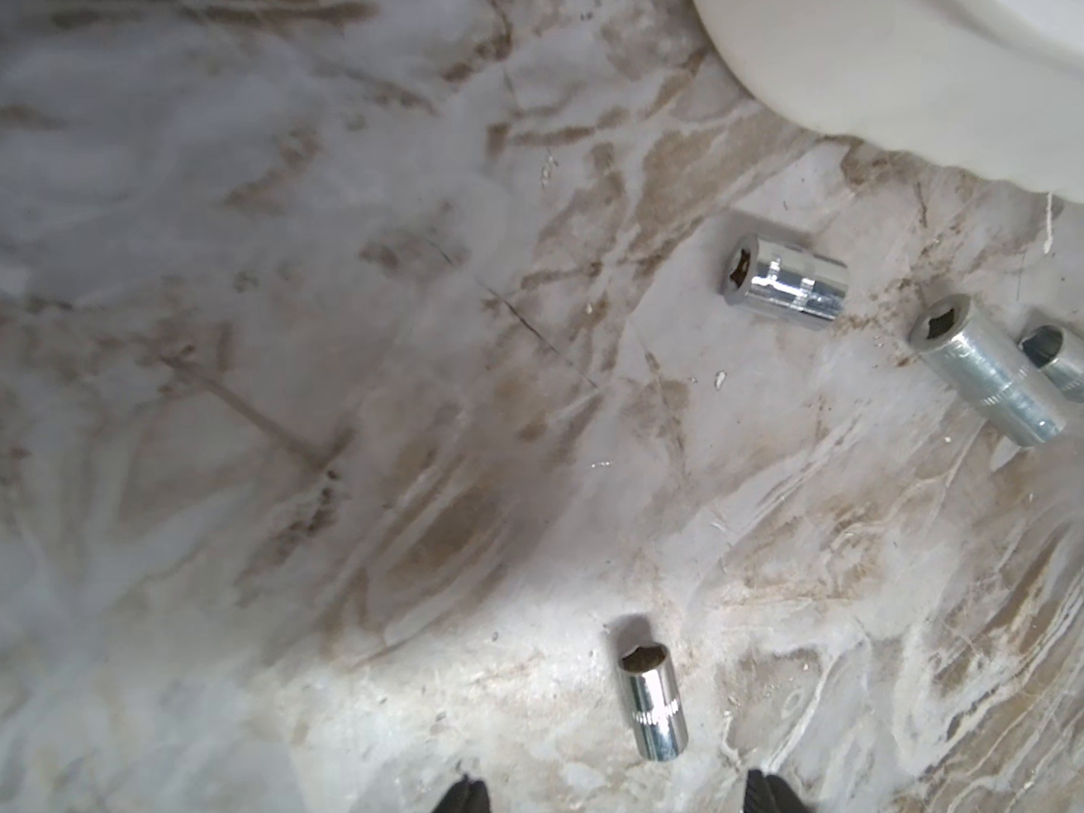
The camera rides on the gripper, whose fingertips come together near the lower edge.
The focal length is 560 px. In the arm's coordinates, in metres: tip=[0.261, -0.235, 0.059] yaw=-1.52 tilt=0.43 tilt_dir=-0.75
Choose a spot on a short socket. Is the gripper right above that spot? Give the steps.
Short socket: at (644, 665)
Where the gripper would land: (563, 673)
Gap right in the image ≈ 0.018 m
Gap up in the image ≈ 0.004 m
Image right, in the arm's axes = (cos(yaw), sin(yaw)) = (cos(-1.52), sin(-1.52)) = (0.051, -0.999)
Image up, in the arm's axes = (-sin(yaw), cos(yaw)) = (0.999, 0.051)
Move = gap right * image right + gap up * image up = 0.018 * (0.051, -0.999) + 0.004 * (0.999, 0.051) = (0.005, -0.018) m
Goal = tip + move = (0.261, -0.235) + (0.005, -0.018) = (0.266, -0.253) m
Length of the move = sqrt(0.005^2 + (-0.018)^2) = 0.019 m
Lined up (within 0.02 m)? 0.019 < 0.02, so yes
